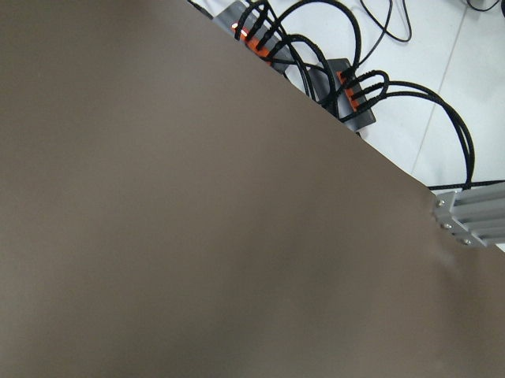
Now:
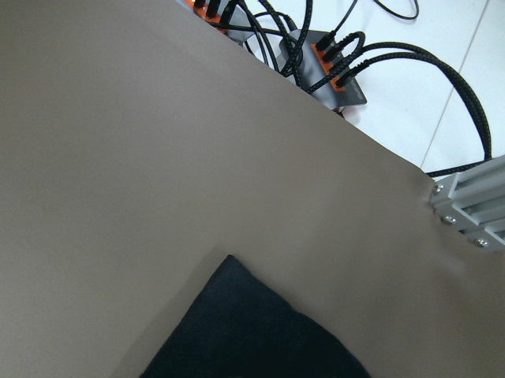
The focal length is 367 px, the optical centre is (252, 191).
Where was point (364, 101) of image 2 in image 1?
[374, 121]
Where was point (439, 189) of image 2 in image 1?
[440, 203]
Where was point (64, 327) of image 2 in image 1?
[202, 326]
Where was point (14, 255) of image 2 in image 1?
[159, 275]
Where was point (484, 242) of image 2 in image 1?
[468, 242]
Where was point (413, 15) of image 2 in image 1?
[407, 38]
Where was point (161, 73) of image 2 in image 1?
[242, 115]
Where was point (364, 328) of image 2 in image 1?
[393, 309]
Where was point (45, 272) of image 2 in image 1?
[183, 286]
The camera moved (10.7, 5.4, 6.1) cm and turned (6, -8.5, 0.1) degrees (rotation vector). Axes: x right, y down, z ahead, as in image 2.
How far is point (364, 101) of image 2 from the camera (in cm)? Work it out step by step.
Match in image 1: (374, 121)
Lens distortion: small
Corrected for the turn = (374, 121) rotated by (-6, 8.5, -0.1) degrees = (436, 157)
Parallax in x = 436 - 364 = 72 px
Pixels from centre = 436 - 252 = 184 px
Depth = (focal length * move right - pixels from centre * move ahead) / parallax = (367 * 10.7 - 184 * 6.1) / 72 = (3926.9 - 1122.4) / 72 = 2804.5 / 72 = 39.0 cm
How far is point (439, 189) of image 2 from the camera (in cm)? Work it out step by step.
Match in image 1: (440, 203)
Lens distortion: small
Corrected for the turn = (440, 203) rotated by (-6, 8.5, -0.1) degrees = (517, 244)
Parallax in x = 517 - 439 = 78 px
Pixels from centre = 517 - 252 = 265 px
Depth = (focal length * move right - pixels from centre * move ahead) / parallax = (367 * 10.7 - 265 * 6.1) / 78 = (3926.9 - 1616.5) / 78 = 2310.4 / 78 = 29.6 cm
